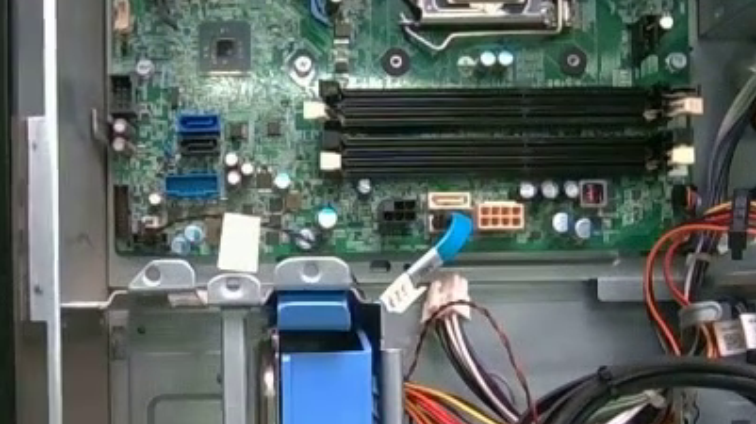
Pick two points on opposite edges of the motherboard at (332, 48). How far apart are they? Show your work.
Real size ≈ 24.8 cm
Endpoints: (112, 48), (689, 48)
Apparent size = 689 − 112 = 577 px
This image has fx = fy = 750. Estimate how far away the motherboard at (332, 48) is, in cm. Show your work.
Distance from the camera = focal length × real size / apparent size = 750 × 24.8 / 577 = 32.2 cm
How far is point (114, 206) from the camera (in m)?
0.316
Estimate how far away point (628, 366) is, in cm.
27.0
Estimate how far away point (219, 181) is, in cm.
31.5
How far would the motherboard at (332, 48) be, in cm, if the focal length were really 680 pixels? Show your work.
Distance from the camera = focal length × real size / apparent size = 680 × 24.8 / 577 = 29.2 cm
